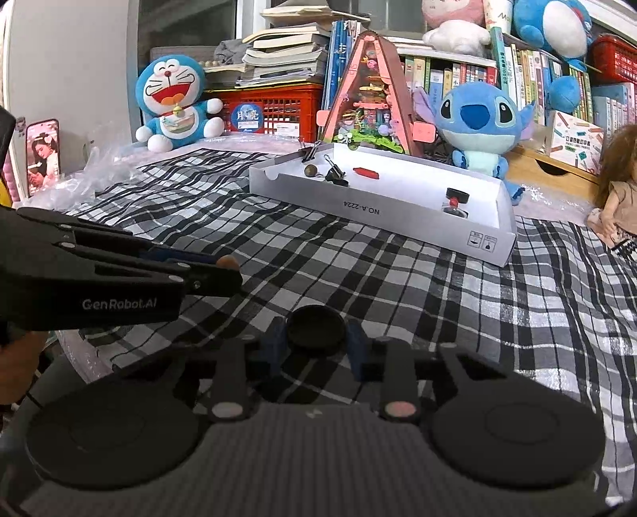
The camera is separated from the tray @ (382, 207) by 27.3 centimeters.
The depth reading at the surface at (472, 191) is 40.1 centimeters.
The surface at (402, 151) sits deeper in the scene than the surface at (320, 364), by 31.5 centimeters.
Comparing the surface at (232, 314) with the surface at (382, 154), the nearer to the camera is the surface at (232, 314).
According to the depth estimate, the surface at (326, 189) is 29.7 centimeters from the camera.
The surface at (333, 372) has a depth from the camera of 14.8 centimeters.
